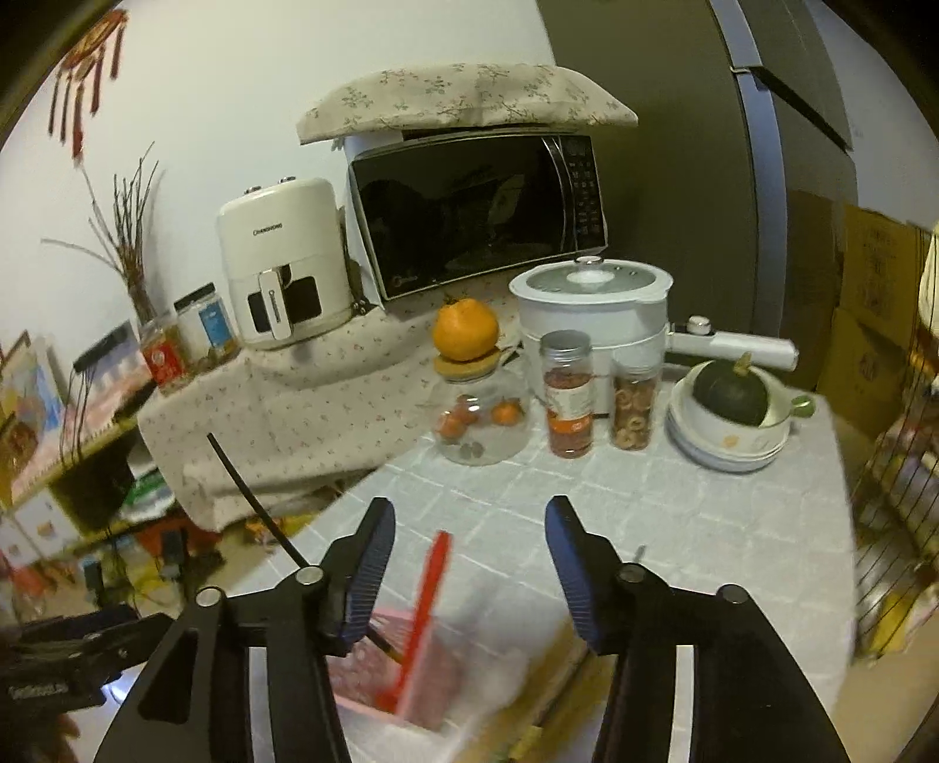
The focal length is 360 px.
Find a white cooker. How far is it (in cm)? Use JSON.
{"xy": [614, 300], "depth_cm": 37.6}
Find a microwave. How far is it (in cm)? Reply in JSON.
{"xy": [448, 208], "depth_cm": 50.8}
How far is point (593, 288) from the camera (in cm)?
43.0
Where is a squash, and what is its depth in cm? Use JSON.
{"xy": [468, 327], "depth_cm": 39.6}
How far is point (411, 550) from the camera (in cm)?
36.4
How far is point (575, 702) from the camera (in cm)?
20.1
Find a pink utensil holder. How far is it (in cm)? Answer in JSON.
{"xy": [357, 677], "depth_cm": 20.6}
